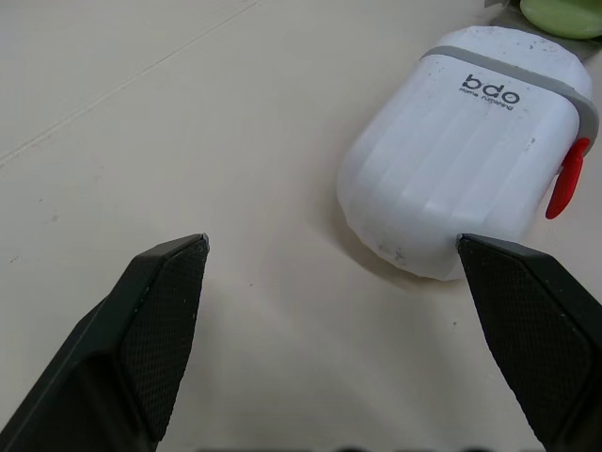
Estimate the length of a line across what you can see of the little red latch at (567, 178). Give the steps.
Real span ≈ 3.1 cm
Opposite edges: (554, 218), (581, 139)
Apparent span = √((581 - 554)² + (218 - 139)²) = 83 px
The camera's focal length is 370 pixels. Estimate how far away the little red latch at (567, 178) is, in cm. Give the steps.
Distance = focal length · real span / apparent span = 370 · 3.1 / 83 = 13.8 cm
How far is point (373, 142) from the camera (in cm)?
12.4
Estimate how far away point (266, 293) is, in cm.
12.8
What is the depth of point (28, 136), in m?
0.175
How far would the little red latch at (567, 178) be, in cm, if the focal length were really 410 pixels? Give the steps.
Distance = focal length · real span / apparent span = 410 · 3.1 / 83 = 15.3 cm
